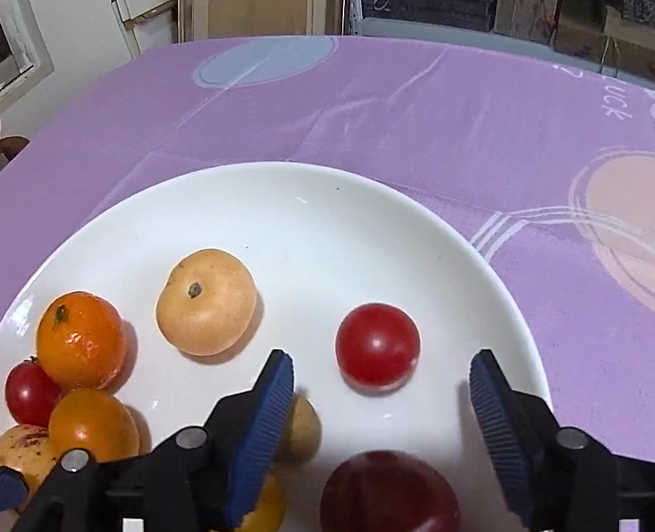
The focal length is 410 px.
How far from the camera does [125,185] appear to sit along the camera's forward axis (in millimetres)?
292

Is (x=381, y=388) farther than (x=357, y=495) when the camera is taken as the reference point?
Yes

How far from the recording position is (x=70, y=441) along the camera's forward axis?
0.122m

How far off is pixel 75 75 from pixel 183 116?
1073mm

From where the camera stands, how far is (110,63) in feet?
3.665

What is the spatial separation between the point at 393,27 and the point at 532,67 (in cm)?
87.0

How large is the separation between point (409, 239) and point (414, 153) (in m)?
0.112

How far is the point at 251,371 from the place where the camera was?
0.169 meters

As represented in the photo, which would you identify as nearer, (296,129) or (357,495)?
(357,495)

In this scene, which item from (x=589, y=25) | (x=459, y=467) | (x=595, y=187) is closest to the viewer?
(x=459, y=467)

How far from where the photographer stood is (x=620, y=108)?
0.883ft

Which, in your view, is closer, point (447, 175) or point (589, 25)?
point (447, 175)

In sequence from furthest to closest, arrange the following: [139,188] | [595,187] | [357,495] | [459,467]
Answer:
[139,188], [595,187], [459,467], [357,495]

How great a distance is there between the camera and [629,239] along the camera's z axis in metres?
0.186

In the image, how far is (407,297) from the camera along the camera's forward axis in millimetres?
164

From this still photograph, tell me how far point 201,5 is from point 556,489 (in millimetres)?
1466

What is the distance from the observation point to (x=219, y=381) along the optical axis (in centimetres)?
16.9

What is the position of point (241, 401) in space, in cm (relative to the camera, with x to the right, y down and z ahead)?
(-2.2, 3.3, 9.6)

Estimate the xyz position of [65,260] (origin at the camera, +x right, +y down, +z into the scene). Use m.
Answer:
(-0.149, -0.002, 0.197)

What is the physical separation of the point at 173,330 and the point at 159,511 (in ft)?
0.347

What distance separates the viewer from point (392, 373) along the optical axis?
0.450 ft

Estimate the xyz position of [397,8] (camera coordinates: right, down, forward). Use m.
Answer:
(0.179, -0.736, 0.992)

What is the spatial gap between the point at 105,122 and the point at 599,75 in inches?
20.58
